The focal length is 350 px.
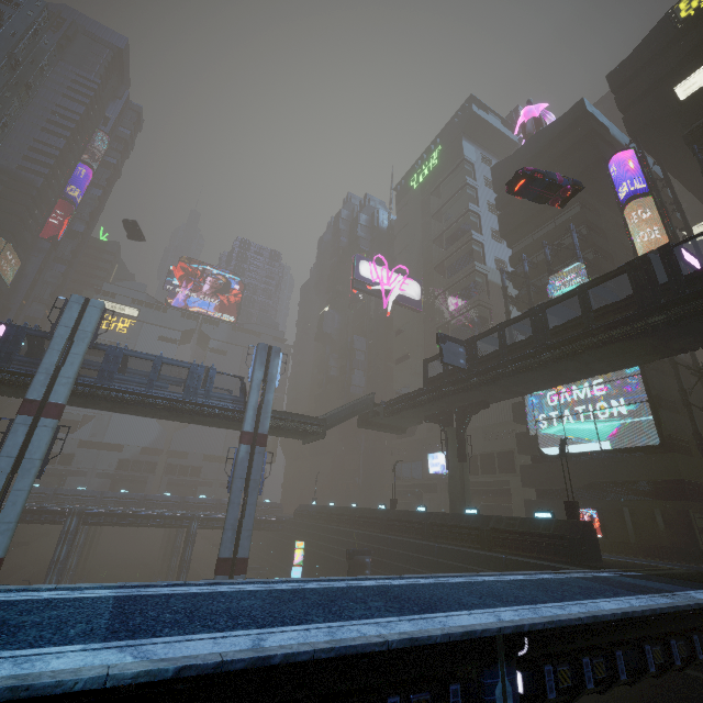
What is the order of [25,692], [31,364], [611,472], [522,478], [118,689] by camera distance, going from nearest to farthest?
1. [25,692]
2. [118,689]
3. [31,364]
4. [611,472]
5. [522,478]

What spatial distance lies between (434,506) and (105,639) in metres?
48.2

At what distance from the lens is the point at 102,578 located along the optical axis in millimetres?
66562

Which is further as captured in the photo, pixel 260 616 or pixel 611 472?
pixel 611 472

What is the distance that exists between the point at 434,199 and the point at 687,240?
55.1 meters

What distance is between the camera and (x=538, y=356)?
2298 cm

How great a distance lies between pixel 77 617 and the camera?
5621mm

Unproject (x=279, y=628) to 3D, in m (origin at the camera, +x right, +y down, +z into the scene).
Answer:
(-1.17, 4.52, 5.72)

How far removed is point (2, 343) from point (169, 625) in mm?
28381

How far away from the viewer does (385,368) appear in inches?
2867

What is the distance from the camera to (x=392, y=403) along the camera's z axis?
3591 centimetres

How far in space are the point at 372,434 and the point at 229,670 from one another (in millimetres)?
63671

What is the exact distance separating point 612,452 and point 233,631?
1187 inches

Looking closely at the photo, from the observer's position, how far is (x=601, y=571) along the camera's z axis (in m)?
15.3

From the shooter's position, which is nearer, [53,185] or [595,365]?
[595,365]

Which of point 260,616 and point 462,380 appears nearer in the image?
point 260,616

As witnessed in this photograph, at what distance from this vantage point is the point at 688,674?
43.7ft

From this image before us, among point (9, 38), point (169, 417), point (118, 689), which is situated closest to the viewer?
point (118, 689)

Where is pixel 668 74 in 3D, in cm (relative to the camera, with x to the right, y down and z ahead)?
(2730, -2389, 3028)

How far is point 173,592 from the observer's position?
24.5 ft

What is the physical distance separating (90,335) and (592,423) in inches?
1543

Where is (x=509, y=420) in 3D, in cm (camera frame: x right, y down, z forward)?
(1825, 795, 4069)

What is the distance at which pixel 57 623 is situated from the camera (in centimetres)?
534
